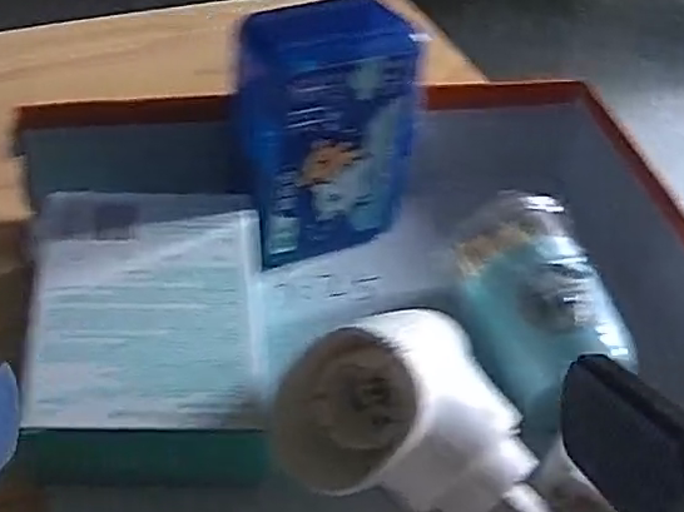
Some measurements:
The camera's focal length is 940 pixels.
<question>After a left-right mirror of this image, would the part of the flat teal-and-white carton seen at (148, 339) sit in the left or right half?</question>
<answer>right</answer>
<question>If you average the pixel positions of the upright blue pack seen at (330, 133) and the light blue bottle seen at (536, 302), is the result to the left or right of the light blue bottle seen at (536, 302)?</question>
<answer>left</answer>
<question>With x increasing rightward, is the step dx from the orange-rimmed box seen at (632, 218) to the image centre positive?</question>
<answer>no</answer>
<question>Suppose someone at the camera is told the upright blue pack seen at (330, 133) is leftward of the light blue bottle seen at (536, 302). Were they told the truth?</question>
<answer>yes</answer>
